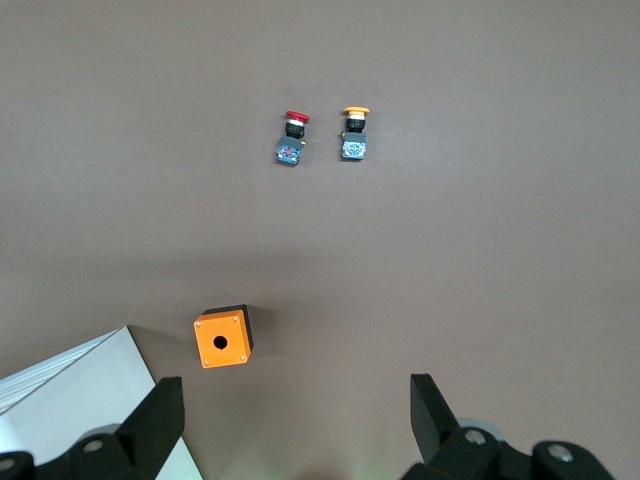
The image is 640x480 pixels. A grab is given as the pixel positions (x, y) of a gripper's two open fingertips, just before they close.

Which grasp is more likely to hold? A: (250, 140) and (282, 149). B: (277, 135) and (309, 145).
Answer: B

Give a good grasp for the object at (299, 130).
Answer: [[277, 134], [310, 143]]

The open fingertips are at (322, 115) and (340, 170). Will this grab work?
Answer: No

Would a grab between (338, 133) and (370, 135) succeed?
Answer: Yes

